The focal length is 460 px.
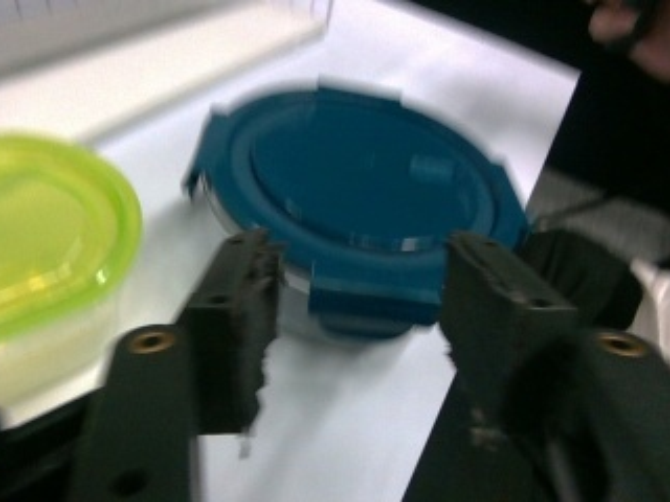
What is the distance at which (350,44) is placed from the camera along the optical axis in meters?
0.474

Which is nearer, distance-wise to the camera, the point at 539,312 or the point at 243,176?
the point at 539,312

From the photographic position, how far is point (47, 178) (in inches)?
6.93

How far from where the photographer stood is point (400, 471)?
0.607 ft

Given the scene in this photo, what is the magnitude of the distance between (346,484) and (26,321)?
0.128 m

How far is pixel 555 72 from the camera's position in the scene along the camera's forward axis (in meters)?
0.539

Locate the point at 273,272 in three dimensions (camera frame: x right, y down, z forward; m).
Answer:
(-0.013, 0.005, 0.094)

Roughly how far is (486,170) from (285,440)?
0.155 meters

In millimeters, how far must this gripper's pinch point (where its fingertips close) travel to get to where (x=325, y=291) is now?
47

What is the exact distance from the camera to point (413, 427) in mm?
199

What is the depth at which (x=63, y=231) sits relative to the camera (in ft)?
0.530

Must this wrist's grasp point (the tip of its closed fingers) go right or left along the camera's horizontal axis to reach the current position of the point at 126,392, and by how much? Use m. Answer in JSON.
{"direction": "left", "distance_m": 0.032}

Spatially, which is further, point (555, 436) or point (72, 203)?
point (72, 203)

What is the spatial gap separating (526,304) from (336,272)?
94mm

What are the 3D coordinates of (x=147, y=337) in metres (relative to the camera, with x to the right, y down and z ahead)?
(-0.029, 0.014, 0.069)

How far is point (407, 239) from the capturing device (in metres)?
0.180

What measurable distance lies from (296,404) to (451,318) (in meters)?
0.117

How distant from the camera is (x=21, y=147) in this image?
0.593 ft

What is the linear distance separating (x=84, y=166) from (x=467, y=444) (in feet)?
0.658

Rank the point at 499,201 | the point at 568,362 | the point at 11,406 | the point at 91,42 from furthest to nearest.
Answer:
the point at 91,42 > the point at 499,201 > the point at 11,406 > the point at 568,362

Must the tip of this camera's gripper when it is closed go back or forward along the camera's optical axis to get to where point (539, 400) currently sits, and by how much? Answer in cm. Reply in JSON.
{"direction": "back", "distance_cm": 3.5}

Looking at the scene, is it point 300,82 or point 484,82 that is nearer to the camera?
point 300,82

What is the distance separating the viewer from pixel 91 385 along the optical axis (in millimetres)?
182

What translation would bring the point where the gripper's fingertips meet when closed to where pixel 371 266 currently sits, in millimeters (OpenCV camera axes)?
(9, -2, 55)

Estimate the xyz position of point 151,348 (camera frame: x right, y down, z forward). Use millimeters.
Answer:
(-28, 15, 68)

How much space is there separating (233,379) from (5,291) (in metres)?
0.110

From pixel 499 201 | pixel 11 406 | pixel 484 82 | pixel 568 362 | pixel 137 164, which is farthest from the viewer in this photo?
pixel 484 82
